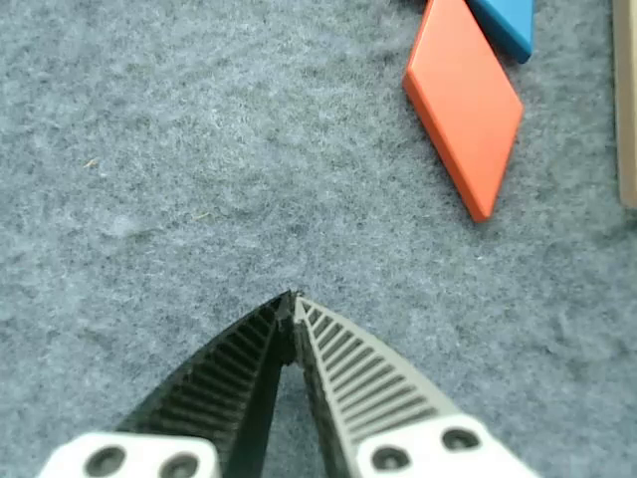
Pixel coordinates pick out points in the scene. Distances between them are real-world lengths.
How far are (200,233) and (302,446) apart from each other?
0.228ft

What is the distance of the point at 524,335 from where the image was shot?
0.419 ft

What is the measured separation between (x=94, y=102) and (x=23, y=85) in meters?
0.026

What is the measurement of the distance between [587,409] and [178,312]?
0.393ft

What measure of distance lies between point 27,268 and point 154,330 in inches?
1.83

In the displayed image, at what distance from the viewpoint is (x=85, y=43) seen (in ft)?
0.483

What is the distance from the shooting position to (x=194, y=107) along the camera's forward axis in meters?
0.141

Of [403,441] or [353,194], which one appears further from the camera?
[353,194]

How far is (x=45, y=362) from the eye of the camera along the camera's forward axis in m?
0.140

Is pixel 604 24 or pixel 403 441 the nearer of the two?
pixel 403 441

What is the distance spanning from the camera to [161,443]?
0.239 feet

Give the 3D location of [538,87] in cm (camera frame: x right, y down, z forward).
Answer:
(6.6, -4.6, 13.5)

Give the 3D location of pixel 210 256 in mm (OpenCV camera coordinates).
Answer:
(-33, 5, 136)

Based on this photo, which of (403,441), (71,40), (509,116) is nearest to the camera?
(403,441)

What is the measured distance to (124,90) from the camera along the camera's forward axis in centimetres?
14.4

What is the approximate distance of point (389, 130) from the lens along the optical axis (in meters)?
0.136

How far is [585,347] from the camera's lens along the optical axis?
12.6 cm

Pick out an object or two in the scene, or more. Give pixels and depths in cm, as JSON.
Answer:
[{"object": "orange parallelogram", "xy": [464, 115], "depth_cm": 12.7}]
